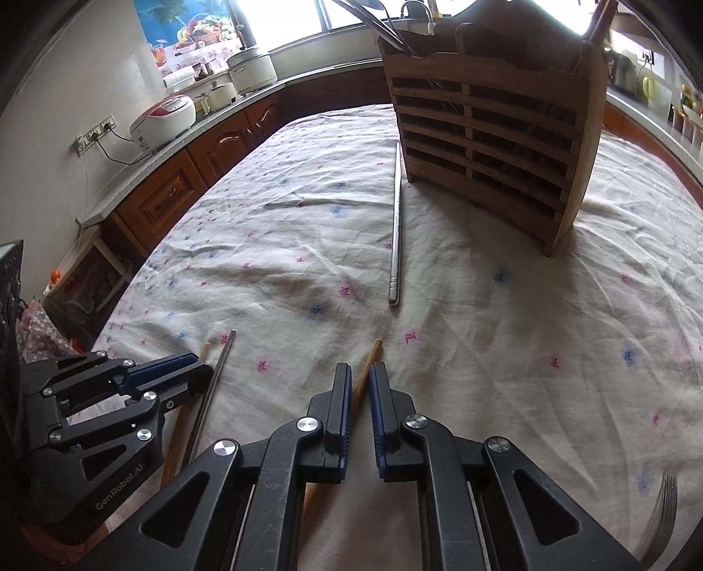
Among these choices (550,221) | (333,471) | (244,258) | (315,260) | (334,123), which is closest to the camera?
(333,471)

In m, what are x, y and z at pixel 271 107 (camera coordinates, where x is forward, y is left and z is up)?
(1.041, 0.425, 0.965)

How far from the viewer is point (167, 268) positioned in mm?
236

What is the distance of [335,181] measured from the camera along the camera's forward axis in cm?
24.2

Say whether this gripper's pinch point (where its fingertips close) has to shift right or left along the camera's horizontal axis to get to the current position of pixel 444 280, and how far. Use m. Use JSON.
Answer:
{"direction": "right", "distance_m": 0.049}

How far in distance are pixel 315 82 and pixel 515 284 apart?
4.678 ft

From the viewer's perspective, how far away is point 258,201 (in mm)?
260

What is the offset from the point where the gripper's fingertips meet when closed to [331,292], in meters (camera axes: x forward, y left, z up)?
(0.033, 0.016, 0.042)

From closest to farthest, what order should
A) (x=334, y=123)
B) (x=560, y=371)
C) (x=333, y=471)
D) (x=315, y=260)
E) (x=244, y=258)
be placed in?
(x=333, y=471) < (x=560, y=371) < (x=315, y=260) < (x=244, y=258) < (x=334, y=123)

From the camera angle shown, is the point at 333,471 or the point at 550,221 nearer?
the point at 333,471

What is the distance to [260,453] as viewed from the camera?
6.8 centimetres

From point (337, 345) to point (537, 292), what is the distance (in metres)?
0.117

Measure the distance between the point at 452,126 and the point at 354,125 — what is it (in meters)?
0.258

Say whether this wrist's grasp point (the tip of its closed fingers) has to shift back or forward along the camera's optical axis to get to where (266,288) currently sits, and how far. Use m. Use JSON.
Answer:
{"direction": "forward", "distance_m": 0.048}

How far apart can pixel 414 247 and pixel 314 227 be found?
82 mm

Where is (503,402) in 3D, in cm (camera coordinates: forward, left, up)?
(10.3, -6.6, -4.5)

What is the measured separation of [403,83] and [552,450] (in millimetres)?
237

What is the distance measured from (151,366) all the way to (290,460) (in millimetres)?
119

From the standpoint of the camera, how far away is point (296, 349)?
0.144 meters

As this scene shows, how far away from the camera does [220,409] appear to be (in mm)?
131

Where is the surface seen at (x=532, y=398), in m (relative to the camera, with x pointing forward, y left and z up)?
(0.100, -0.081, -0.045)

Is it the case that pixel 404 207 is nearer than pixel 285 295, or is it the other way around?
pixel 285 295

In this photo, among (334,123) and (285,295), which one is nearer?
(285,295)

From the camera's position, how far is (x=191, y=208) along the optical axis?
31.5 cm

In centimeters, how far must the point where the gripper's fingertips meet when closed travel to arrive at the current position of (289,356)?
4.1

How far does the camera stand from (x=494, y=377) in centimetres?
11.1

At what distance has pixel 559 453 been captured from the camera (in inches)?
3.17
